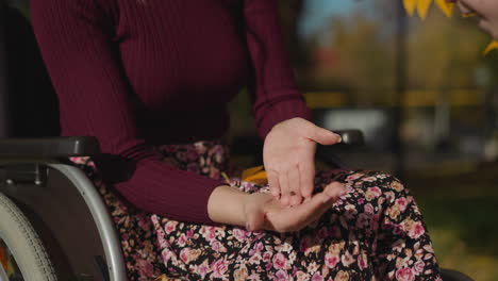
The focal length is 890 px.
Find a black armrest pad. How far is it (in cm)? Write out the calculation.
Pixel: (351, 137)
Endpoints: (333, 131), (364, 141)
Apparent size = sqrt((364 - 333)**2 + (141 - 131)**2) = 33 px
Physical size ~ 6.5 cm
Distance from the camera = focal length * physical size / apparent size = 890 * 6.5 / 33 = 175.3 cm
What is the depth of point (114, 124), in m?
1.50
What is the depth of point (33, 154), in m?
1.45
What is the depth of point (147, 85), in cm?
157.1
